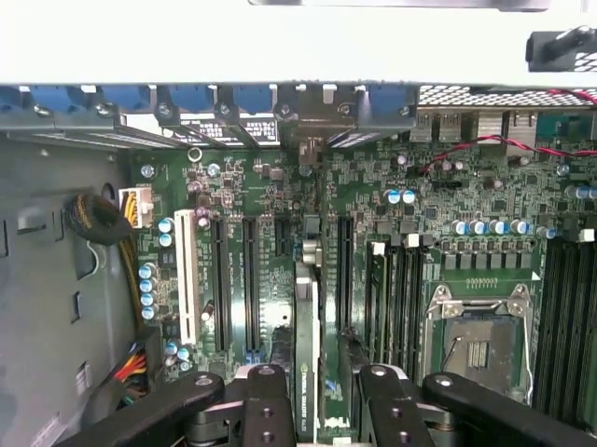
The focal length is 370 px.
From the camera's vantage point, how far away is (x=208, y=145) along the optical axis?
0.220 meters

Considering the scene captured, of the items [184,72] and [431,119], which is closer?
[184,72]

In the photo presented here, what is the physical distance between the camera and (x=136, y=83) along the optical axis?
8.3 cm

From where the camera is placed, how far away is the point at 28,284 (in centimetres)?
15.0

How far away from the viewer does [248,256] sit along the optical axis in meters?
0.240

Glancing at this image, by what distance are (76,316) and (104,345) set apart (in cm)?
3.5

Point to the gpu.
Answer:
(306, 345)

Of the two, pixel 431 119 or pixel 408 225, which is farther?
pixel 408 225

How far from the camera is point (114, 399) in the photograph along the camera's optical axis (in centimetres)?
19.3

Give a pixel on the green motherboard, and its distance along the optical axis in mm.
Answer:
[466,186], 239 mm

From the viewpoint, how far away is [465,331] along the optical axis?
0.828 feet

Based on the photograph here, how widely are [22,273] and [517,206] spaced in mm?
277

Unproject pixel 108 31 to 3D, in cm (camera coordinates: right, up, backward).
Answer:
(-4.1, 4.3, -7.9)

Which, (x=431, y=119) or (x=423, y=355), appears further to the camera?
(x=423, y=355)

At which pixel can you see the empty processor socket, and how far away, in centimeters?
(478, 345), 25.4 centimeters

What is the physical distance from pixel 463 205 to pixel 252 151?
0.142 meters

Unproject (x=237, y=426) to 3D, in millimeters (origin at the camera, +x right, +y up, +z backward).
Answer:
(-16, -51, -94)

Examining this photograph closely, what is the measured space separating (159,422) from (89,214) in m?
0.127

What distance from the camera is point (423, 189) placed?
239mm

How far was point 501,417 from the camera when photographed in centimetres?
8.2
